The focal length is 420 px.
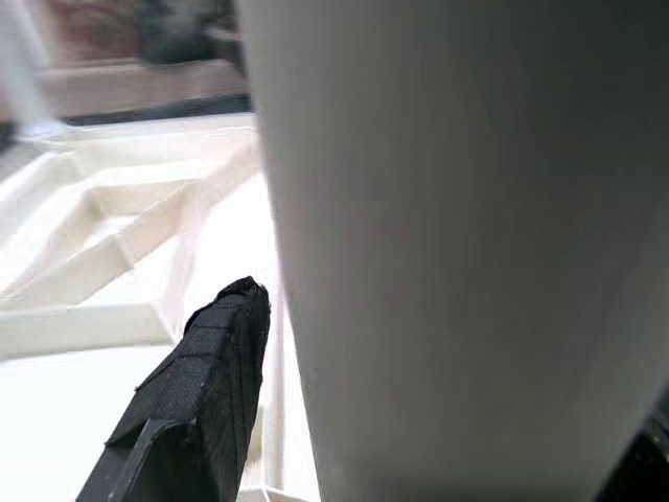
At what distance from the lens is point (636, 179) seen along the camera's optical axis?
4.5 centimetres

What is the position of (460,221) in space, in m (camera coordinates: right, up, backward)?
(0.014, 0.003, -0.047)

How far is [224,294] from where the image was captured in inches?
3.72

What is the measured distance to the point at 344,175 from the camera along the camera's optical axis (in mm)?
51

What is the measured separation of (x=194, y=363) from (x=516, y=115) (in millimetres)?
57

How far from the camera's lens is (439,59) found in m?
0.042

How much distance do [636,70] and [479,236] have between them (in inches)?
0.87

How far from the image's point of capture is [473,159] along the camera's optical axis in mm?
45

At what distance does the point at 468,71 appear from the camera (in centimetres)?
4.2

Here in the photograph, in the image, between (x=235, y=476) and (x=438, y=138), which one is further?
(x=235, y=476)

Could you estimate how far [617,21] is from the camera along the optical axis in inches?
1.56

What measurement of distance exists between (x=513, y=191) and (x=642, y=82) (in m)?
0.016

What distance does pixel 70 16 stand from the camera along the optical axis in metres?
0.801

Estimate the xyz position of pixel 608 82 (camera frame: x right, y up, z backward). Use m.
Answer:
(0.028, 0.017, -0.042)

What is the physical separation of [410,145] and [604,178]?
2.1cm

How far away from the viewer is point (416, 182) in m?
0.047

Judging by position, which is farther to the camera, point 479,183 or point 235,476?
point 235,476

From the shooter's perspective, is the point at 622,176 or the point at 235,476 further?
the point at 235,476

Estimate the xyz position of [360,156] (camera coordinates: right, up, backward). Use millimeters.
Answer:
(3, 11, -49)
